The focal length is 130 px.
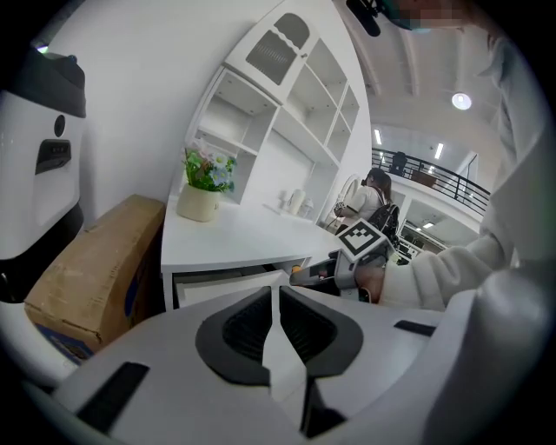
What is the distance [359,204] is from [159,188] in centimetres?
136.9

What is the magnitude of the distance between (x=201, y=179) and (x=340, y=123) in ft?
3.60

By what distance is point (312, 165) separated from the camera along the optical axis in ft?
3.64

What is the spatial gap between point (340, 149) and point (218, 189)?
1.05m

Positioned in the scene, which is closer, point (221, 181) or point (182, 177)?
point (221, 181)

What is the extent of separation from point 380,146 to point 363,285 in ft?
19.69

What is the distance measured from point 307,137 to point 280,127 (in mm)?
173

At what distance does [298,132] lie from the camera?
0.67 metres

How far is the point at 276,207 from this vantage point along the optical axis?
3.470 ft

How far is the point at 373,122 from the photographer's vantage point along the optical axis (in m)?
3.61

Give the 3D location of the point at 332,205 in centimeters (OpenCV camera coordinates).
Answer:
(77.3, -24.3, 172.0)

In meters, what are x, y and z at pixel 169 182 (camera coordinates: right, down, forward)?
(-0.522, -0.202, 0.525)

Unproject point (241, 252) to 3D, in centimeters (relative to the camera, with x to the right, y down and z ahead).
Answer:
(-6.9, 5.9, 25.6)

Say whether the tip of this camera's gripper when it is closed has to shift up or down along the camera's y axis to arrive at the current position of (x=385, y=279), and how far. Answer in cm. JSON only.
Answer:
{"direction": "down", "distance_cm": 3.3}

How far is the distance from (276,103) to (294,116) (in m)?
0.12

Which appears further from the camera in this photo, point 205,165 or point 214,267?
point 205,165

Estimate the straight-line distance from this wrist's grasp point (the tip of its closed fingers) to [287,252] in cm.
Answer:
23.3

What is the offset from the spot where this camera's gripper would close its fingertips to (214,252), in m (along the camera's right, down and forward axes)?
(-0.118, -0.001, 0.108)

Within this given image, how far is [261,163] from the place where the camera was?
81.0 cm

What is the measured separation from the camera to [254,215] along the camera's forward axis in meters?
0.56

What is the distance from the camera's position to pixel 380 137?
364.5 cm

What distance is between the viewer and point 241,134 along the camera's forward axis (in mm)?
643

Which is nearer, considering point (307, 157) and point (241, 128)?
point (241, 128)

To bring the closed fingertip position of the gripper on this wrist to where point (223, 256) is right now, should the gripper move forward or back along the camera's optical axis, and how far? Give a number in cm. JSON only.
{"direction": "forward", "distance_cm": 10.9}

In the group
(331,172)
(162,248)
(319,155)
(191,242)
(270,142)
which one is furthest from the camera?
(331,172)

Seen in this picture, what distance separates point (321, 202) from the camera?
105.6 centimetres

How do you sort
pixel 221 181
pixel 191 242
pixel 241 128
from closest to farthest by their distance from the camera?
pixel 191 242 < pixel 221 181 < pixel 241 128
